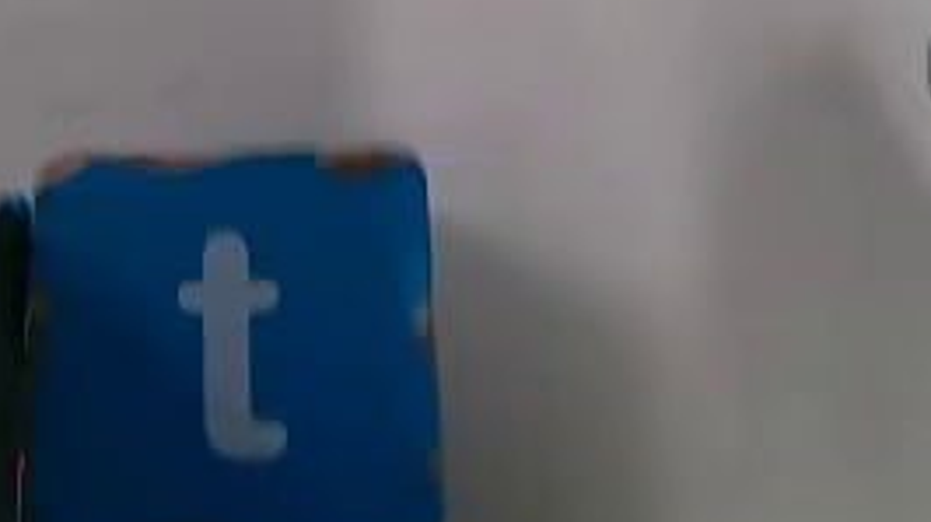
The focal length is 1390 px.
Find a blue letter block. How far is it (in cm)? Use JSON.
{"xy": [232, 306], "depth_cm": 10.0}
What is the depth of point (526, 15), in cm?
12.3
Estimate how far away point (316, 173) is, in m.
0.102
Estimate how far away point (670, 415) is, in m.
0.111
